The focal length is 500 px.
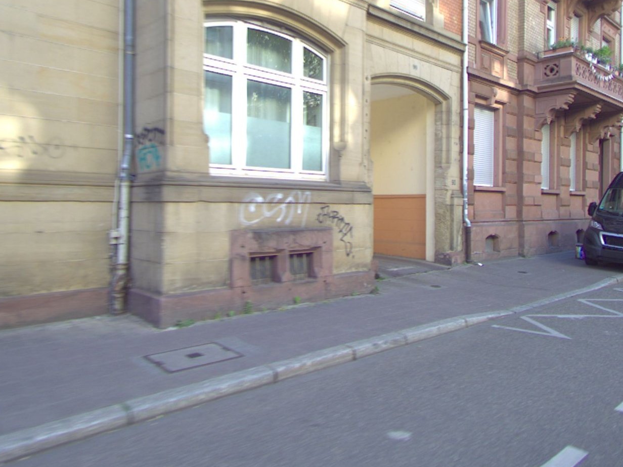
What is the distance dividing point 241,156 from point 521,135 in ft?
33.3

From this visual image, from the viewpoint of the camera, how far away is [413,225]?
1302 centimetres

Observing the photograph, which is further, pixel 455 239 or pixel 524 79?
pixel 524 79

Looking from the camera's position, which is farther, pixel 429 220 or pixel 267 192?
pixel 429 220

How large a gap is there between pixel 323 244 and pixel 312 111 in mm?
2324

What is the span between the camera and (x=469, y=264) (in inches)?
469

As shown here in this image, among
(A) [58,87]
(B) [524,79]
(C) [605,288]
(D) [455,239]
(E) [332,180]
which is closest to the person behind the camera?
(A) [58,87]

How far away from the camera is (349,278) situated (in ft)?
25.9

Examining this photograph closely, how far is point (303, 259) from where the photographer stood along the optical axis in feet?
24.5

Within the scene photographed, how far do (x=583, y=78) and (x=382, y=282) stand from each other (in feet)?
29.0

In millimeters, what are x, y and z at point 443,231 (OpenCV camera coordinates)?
(3104, -57, 12100)

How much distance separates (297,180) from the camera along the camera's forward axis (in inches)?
283

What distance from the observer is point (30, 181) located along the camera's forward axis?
18.3 feet

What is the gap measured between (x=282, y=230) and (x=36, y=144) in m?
3.25

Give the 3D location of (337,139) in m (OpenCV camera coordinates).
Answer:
(0.41, -1.44, 7.98)

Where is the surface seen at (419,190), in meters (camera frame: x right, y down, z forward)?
(2.72, -1.05, 12.82)

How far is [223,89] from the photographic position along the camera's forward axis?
7.01 metres

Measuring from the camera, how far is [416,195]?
42.2 feet

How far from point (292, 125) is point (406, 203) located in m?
6.29

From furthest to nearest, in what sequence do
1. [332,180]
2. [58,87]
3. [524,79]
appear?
[524,79] > [332,180] > [58,87]

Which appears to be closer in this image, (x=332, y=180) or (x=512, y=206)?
(x=332, y=180)

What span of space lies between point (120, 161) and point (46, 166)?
0.90 meters

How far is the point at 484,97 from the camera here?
43.0 ft
